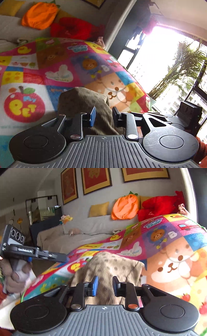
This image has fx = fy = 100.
> Give me the direct distance from the yellow pillow @ <98, 209> to the point at <112, 225>. (in centimeters)
~47.6 centimeters
> how far away is the orange cushion @ <124, 207> from the camera in this shot
(in centimeters)
109.2 centimeters or so.
> How far off is the red plush @ <161, 205> from whoever took this picture in centimeters?
I'd say 67.8 centimeters.
> Estimate the distance between the camera and the yellow pillow @ <98, 209>. (in centimeters)
Close to 146.6 centimeters.
